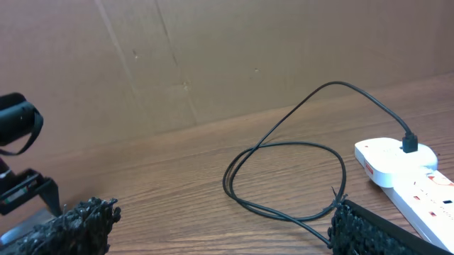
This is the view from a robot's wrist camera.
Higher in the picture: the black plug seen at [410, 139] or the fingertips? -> The black plug seen at [410, 139].
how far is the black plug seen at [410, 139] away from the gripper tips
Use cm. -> 27.2 centimetres.
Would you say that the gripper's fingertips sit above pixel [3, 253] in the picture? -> Yes.
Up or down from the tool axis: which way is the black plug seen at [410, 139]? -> Down.
